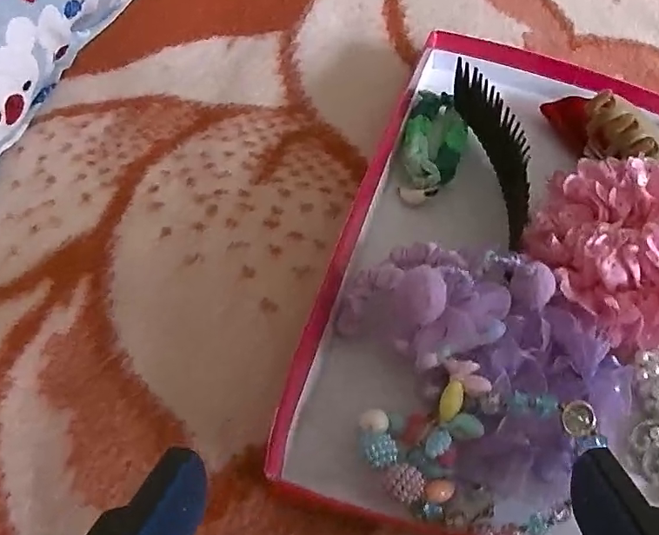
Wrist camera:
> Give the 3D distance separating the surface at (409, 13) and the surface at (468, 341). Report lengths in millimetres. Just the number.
289
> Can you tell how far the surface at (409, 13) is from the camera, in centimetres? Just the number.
36.3
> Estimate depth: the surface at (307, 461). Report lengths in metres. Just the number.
0.168
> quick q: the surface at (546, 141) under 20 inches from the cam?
yes
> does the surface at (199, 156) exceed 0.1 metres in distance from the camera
yes
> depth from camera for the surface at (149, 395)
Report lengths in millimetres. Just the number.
193
